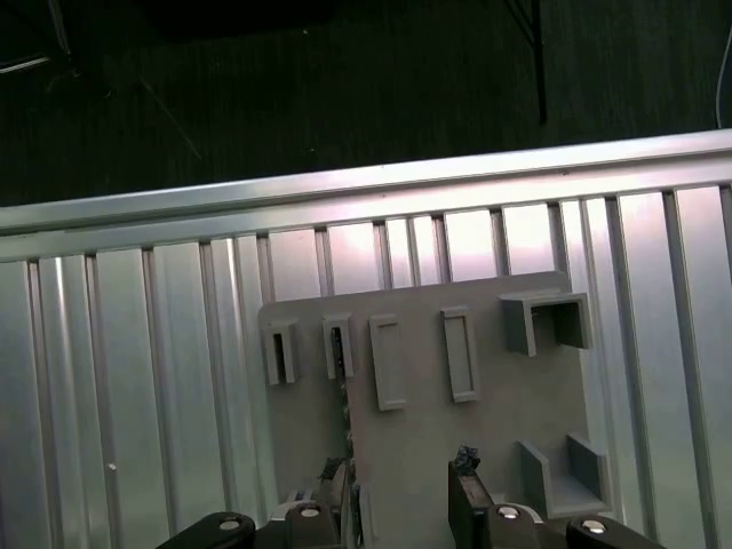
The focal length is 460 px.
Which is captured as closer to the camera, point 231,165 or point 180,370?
point 180,370

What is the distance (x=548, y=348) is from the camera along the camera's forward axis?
298mm

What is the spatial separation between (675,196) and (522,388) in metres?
0.169

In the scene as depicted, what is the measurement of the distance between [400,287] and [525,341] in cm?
8.4

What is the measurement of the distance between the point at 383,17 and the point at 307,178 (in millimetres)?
999

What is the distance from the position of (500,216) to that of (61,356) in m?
0.311

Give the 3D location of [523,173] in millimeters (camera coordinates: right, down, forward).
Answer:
(108, -73, 306)

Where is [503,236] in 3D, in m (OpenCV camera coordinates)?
(0.095, -0.030, 0.307)

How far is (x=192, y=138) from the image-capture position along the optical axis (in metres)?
1.096

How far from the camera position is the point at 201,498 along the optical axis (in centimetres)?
30.1

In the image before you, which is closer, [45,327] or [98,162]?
[45,327]

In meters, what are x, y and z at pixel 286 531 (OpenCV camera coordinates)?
(-0.018, 0.059, 0.105)

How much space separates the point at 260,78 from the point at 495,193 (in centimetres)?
97.2

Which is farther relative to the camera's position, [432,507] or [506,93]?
[506,93]

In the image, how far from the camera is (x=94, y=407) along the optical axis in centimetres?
30.1

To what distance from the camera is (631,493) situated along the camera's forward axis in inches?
11.91

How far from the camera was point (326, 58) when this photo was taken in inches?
43.55

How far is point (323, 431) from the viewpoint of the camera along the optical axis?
29.6cm

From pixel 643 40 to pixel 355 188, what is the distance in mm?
1163

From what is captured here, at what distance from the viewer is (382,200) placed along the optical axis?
30.6cm

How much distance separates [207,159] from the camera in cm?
109.1
